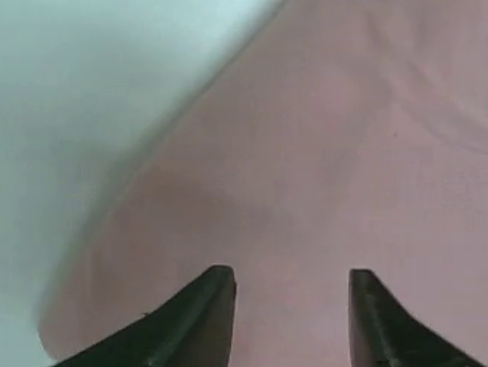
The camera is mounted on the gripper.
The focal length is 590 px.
The distance from the fingertips to the trousers at 472,194 is 16.5 centimetres.
